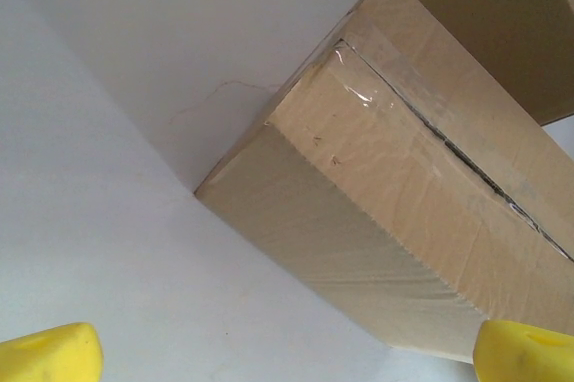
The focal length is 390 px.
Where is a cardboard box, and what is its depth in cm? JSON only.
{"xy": [392, 177], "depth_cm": 19.5}
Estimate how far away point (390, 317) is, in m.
0.290
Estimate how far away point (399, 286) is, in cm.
23.4
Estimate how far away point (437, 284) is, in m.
0.203
